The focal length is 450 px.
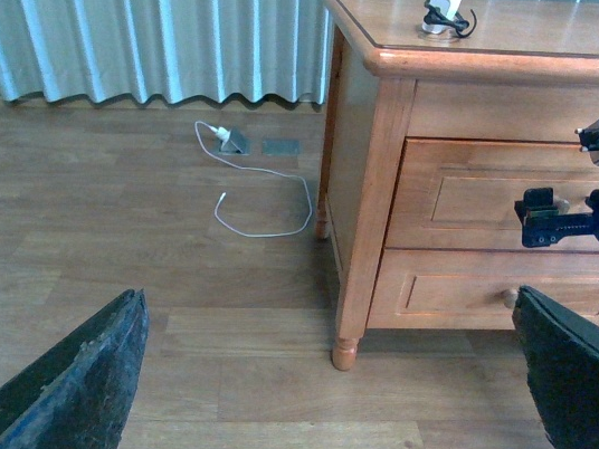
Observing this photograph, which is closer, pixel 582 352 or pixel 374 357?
pixel 582 352

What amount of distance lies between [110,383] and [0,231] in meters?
1.096

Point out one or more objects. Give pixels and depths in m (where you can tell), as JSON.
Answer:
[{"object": "wooden nightstand", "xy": [392, 48], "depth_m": 0.417}, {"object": "thin loose white cable", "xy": [310, 211]}, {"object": "charger", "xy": [444, 10], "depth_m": 0.455}, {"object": "pale curtain", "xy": [125, 22], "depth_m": 1.434}]

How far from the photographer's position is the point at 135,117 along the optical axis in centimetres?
154.8

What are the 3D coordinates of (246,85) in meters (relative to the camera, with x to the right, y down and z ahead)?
(-0.195, -0.511, 1.623)

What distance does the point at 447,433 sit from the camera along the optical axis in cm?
64.8

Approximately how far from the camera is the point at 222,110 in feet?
5.422

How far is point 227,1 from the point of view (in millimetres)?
1455

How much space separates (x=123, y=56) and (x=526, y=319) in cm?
168.1

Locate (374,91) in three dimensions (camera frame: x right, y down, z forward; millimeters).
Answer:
(77, -136, 455)

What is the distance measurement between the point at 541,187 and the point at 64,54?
1568 mm

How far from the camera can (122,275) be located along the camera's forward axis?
88.6 cm

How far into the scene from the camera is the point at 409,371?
0.733 metres

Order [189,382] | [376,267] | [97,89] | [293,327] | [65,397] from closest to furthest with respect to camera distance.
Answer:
[65,397] < [376,267] < [189,382] < [293,327] < [97,89]

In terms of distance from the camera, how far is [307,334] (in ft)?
2.582

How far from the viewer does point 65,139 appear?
138.0cm

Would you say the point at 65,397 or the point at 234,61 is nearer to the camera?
the point at 65,397

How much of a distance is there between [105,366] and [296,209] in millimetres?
1039
